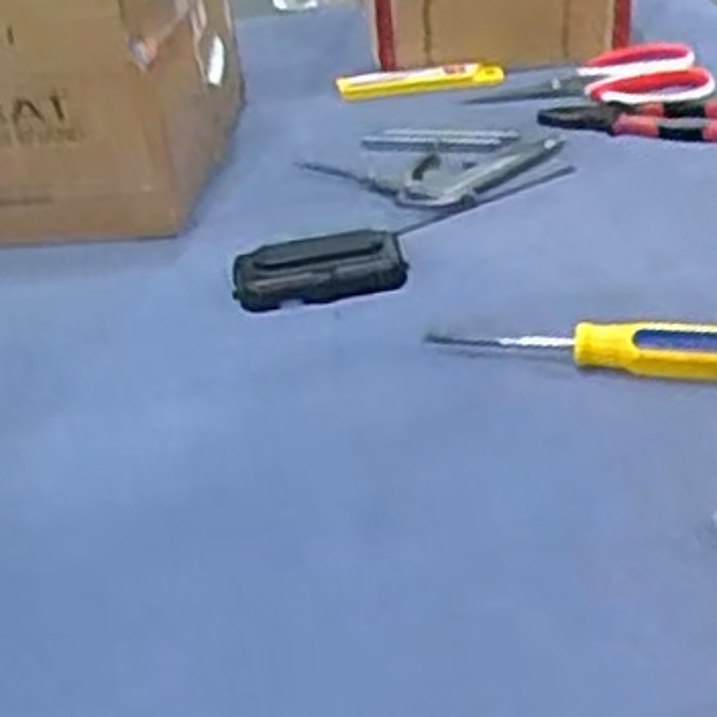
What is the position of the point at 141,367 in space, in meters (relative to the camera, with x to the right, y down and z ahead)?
(-0.134, 0.006, 0.787)

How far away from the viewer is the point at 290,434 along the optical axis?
2.358 feet

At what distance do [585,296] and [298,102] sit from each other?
0.35m

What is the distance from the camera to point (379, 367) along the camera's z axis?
0.76 m

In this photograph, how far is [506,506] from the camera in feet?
2.15

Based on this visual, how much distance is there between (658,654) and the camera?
56.1cm

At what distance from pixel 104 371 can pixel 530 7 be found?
1.737ft

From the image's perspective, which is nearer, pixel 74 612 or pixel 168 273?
pixel 74 612

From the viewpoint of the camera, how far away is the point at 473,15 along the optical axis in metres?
1.09

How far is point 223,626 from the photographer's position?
1.965ft

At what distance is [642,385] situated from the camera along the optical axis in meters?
0.71

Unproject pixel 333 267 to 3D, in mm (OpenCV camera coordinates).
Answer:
(-16, -58, 816)

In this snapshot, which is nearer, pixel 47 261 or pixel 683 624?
pixel 683 624

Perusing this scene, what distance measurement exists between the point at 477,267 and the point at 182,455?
0.24 meters

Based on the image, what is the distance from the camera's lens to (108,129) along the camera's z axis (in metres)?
0.85

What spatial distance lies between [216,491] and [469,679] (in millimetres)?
188

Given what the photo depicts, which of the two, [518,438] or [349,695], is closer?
[349,695]

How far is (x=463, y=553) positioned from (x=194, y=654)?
140 millimetres

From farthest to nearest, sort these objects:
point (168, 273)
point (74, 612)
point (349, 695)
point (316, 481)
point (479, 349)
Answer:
1. point (168, 273)
2. point (479, 349)
3. point (316, 481)
4. point (74, 612)
5. point (349, 695)

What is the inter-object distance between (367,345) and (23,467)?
0.22m

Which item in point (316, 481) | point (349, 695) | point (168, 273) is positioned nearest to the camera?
point (349, 695)

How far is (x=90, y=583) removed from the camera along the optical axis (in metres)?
0.63

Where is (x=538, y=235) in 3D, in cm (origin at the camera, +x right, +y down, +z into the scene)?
(12.1, -8.3, 87.5)
